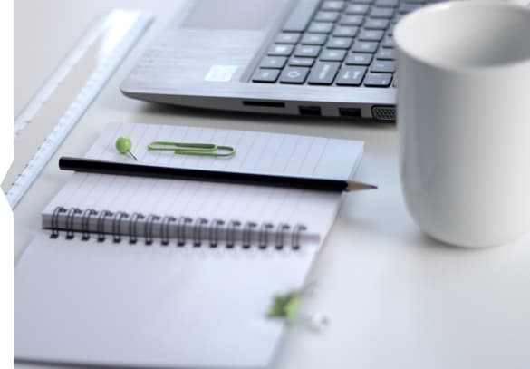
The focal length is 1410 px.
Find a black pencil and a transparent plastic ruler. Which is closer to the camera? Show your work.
Black pencil: pixel (206, 176), depth ~ 76.4 cm
Transparent plastic ruler: pixel (69, 94), depth ~ 88.1 cm
Depths: 76.4 < 88.1
Answer: black pencil
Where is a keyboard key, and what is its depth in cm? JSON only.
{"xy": [323, 72], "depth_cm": 83.2}
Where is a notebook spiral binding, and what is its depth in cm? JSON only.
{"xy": [180, 233], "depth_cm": 73.4}
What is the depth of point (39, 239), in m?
0.745
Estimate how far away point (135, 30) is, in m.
0.947
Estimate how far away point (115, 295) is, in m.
0.704
